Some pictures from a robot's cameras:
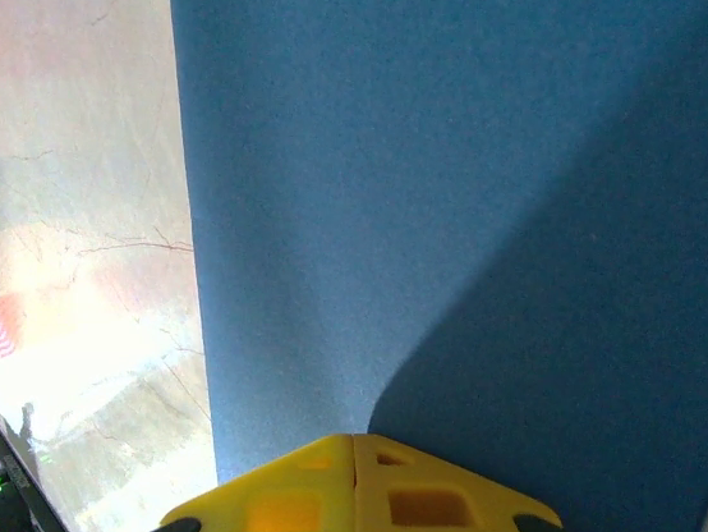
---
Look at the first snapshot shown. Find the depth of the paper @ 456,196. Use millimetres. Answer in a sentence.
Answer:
I'd estimate 66 millimetres.
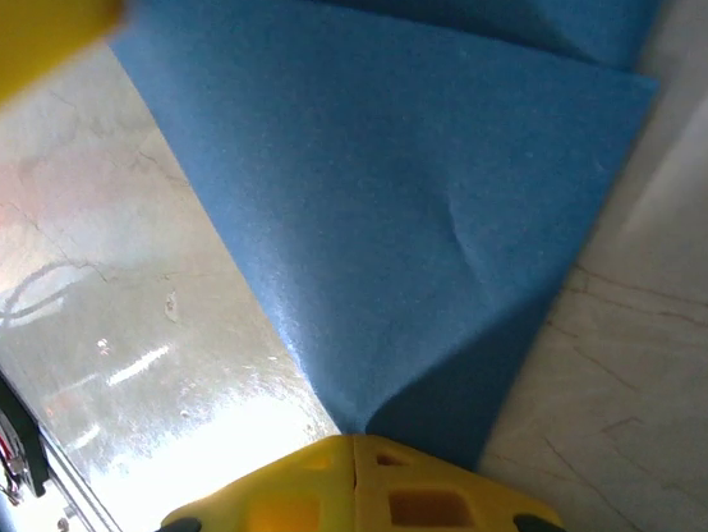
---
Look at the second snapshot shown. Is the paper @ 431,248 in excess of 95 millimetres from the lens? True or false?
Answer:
false
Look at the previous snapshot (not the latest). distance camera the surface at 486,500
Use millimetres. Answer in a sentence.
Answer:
The surface at 486,500 sits about 66 millimetres away.
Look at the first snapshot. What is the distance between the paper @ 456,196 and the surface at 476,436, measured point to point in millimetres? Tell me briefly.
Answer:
Looks like 36 millimetres.
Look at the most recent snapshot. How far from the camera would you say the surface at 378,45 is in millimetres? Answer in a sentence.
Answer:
The camera is 62 millimetres from the surface at 378,45.
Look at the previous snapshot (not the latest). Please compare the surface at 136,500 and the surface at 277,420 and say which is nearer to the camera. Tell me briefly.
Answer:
Going with the surface at 277,420.
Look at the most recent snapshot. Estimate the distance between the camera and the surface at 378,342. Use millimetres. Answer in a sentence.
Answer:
I'd estimate 79 millimetres.
